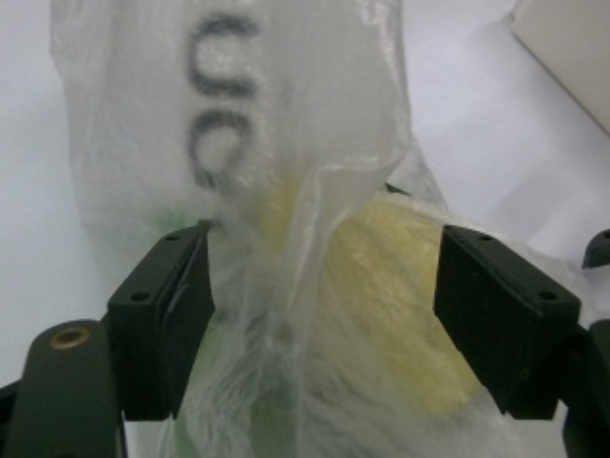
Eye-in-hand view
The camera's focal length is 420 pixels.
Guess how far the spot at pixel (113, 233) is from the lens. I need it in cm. That's 19.2 centimetres.
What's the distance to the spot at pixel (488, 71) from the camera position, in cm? Estimated at 29.9 centimetres.
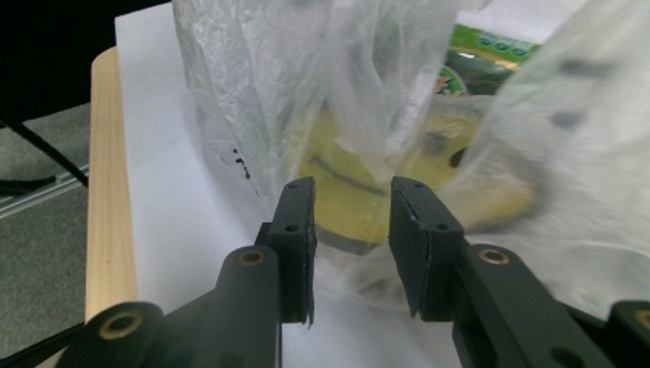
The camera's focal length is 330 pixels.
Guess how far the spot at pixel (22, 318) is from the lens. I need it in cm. That's 83.0 centimetres.
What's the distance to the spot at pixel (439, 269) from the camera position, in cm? Estimated at 7.3 centimetres.
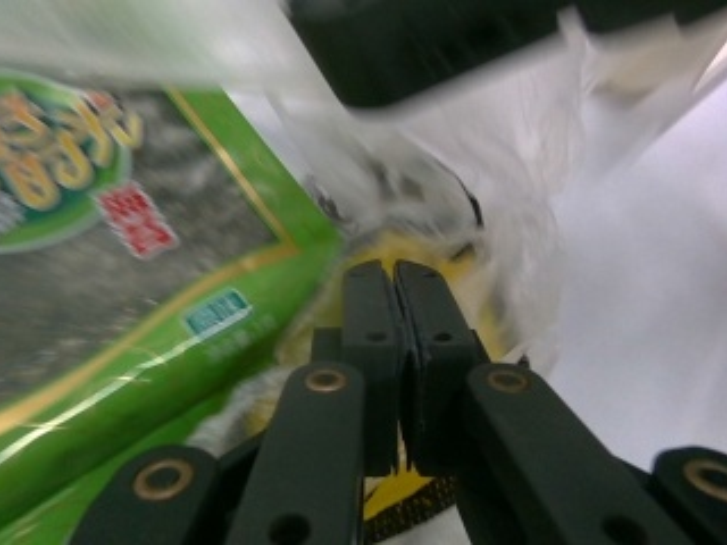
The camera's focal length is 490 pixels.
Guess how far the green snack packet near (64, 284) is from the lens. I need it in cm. That's 9.6 centimetres.
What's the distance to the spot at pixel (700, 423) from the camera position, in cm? Estimated at 16.5 centimetres.
